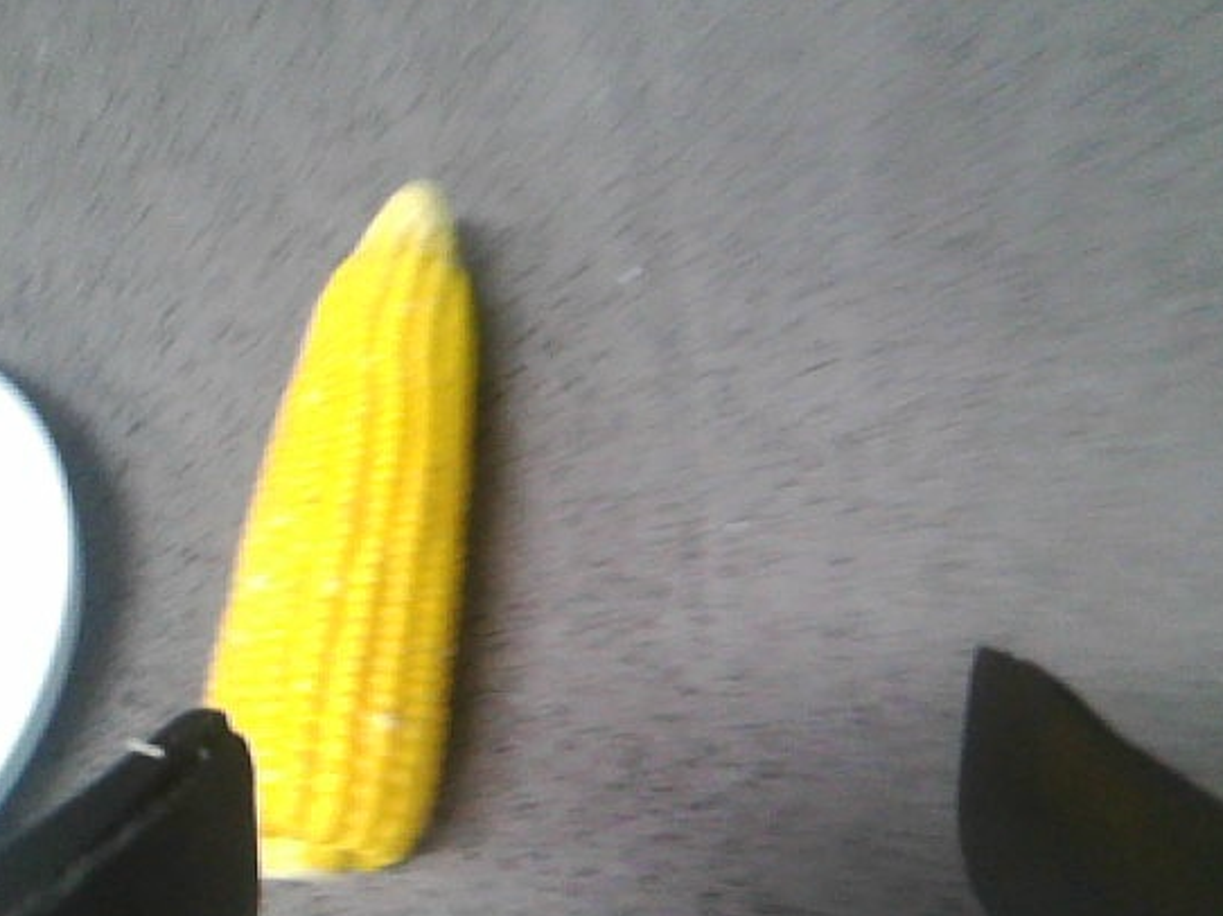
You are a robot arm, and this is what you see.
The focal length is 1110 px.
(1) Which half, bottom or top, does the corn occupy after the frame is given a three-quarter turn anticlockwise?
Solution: top
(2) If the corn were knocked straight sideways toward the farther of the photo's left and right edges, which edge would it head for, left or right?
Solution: right
